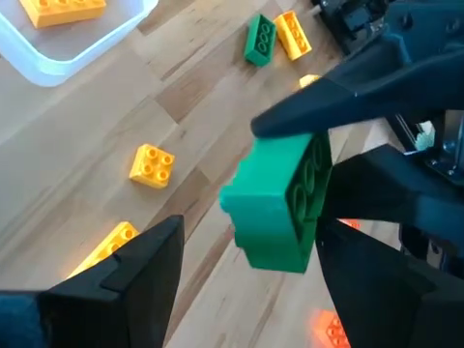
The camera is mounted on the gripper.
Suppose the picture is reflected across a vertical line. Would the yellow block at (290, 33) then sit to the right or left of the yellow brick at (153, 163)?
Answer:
Left.
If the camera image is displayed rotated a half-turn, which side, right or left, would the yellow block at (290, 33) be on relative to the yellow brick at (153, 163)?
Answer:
Left.
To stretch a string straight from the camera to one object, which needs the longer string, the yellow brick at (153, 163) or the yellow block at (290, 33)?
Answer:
The yellow block.
